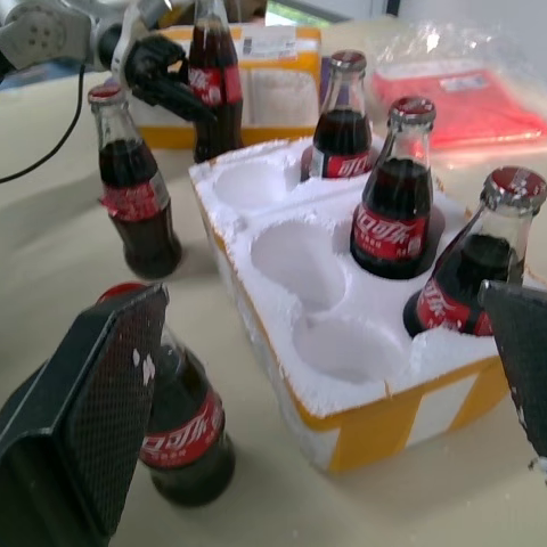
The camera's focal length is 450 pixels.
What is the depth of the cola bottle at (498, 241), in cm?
23.9
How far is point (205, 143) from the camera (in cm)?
49.4
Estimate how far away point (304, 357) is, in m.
0.258
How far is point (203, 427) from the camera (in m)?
0.232
